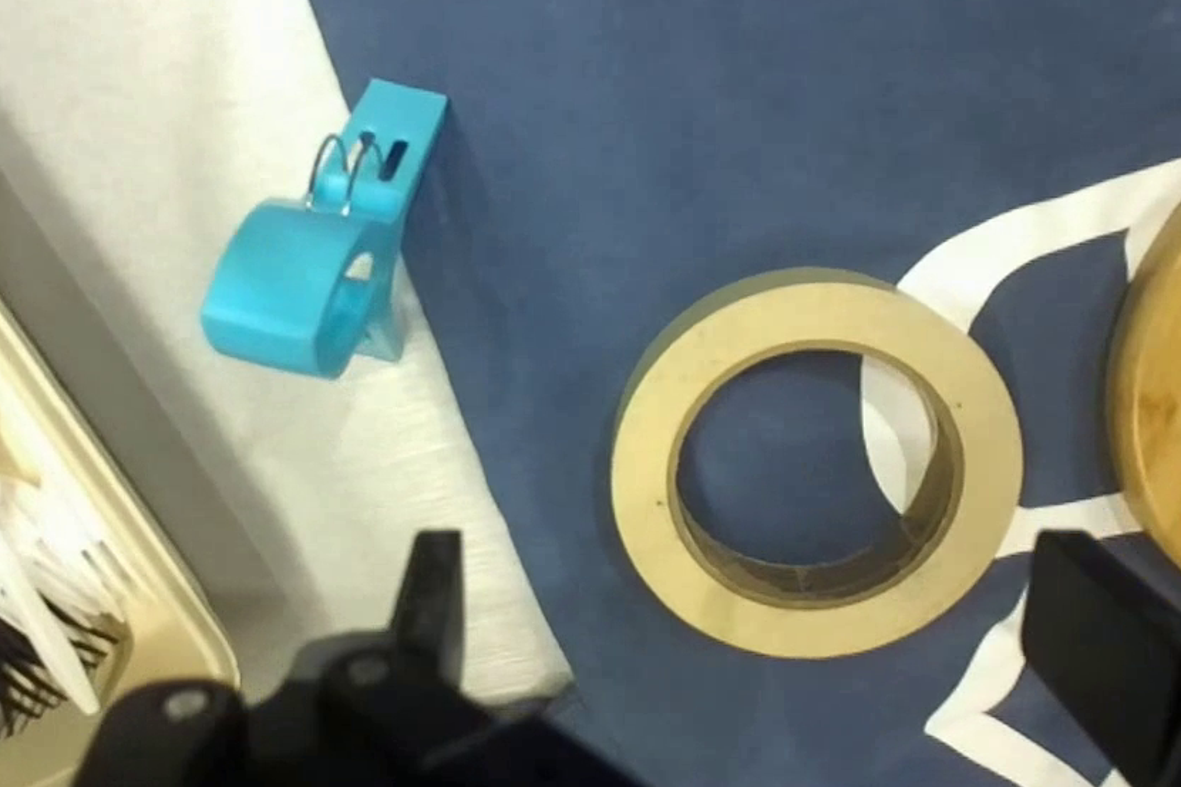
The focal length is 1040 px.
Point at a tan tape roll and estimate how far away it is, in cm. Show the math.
Position in the image: (814, 611)
Endpoints: (629, 387), (998, 545)
Span in pixels = sqrt((998 - 629)^2 + (545 - 387)^2) = 401 px
Real span ≈ 11.7 cm
Depth = focal length * real span / span in pixels = 1040 * 11.7 / 401 = 30.3 cm
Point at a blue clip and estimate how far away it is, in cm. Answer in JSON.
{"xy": [296, 312], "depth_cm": 19.0}
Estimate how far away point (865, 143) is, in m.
0.287
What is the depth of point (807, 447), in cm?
31.8
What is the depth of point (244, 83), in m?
0.294
